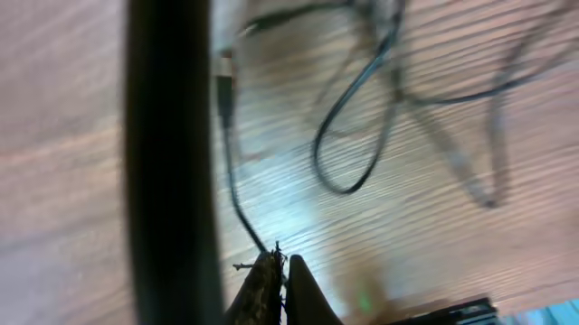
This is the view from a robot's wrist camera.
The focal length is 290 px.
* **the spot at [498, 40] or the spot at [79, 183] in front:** The spot at [498, 40]
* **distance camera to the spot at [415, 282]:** 13.5 in
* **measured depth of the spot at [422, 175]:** 10.4 in
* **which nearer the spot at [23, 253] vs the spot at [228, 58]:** The spot at [228, 58]
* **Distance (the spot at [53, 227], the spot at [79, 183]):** 2.3 in
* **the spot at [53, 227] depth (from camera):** 10.4 in
